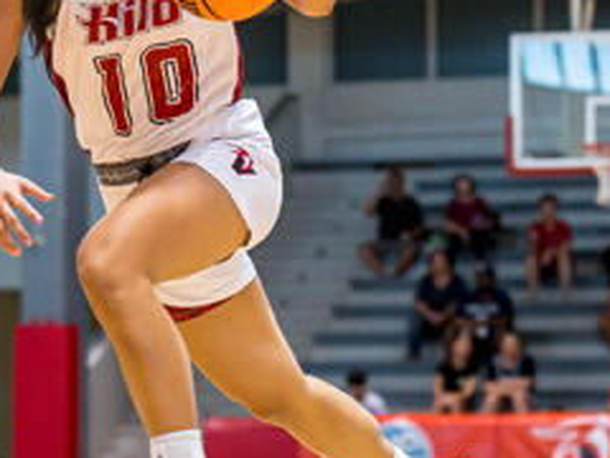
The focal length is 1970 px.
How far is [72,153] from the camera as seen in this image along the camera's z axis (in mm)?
17110

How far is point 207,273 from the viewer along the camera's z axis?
166 inches

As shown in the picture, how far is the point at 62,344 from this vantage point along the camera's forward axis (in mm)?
16525

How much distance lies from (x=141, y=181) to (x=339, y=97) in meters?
19.2

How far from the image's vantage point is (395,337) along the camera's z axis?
19.5 metres

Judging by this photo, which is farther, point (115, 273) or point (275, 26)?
point (275, 26)

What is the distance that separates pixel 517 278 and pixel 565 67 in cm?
573

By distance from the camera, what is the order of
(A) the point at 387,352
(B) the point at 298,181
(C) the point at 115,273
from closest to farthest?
(C) the point at 115,273 → (A) the point at 387,352 → (B) the point at 298,181

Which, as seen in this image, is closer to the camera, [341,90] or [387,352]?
[387,352]

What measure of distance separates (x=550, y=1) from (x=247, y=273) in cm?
1915

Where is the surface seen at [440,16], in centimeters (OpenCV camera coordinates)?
(158, -248, 2327)

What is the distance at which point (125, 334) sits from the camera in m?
3.93

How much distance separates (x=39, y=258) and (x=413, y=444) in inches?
169

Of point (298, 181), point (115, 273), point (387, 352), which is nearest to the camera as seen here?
point (115, 273)

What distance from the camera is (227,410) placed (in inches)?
777

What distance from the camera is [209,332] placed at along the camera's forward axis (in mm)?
4255

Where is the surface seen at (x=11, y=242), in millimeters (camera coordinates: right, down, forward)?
(-571, 28, 3815)

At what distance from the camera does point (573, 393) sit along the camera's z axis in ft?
59.2

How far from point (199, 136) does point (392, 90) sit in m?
19.2

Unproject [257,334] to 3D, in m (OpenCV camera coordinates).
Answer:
(-0.10, 0.23, 4.27)

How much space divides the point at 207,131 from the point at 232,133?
0.20ft

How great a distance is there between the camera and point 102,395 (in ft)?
59.1

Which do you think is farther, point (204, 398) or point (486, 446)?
point (204, 398)
